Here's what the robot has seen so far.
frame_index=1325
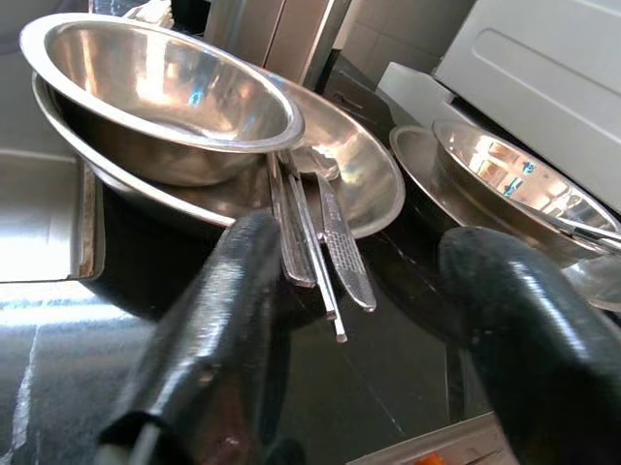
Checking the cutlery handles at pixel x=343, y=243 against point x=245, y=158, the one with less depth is the cutlery handles at pixel x=343, y=243.
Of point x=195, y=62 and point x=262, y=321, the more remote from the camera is point x=195, y=62.
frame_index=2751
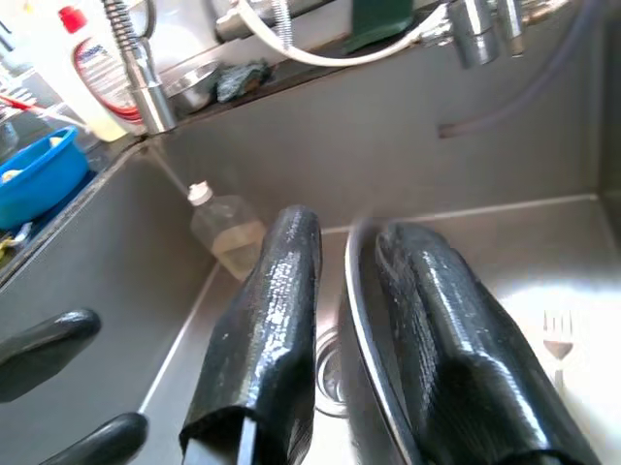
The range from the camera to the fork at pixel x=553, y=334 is 346 millimeters.
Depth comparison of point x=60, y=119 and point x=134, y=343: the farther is point x=60, y=119.
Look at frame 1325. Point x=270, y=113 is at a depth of 221 millimeters.
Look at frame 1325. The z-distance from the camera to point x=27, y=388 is 104 millimeters.
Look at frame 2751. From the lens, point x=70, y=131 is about 474 millimeters away.
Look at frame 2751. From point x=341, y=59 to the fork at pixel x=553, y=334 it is 322 millimeters.
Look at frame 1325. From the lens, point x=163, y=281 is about 149 millimeters away.
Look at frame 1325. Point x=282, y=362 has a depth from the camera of 147 millimeters.
